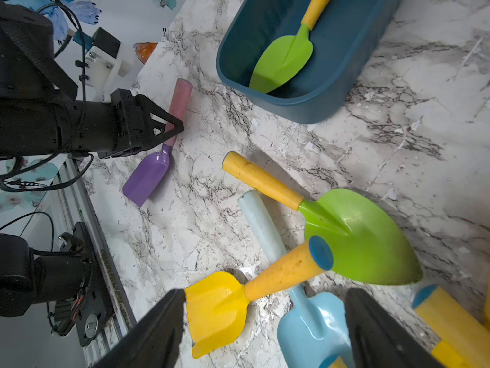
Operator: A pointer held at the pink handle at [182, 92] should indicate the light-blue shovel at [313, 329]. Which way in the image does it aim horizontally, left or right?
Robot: right
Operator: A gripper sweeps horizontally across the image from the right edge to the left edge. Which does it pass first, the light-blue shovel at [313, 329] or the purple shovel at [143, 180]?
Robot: the light-blue shovel
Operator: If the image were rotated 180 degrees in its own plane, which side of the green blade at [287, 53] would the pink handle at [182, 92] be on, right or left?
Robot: right
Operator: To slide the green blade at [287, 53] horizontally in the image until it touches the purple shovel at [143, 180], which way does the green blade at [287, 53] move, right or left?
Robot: left
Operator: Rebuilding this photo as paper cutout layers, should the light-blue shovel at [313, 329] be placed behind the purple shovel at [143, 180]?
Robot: no
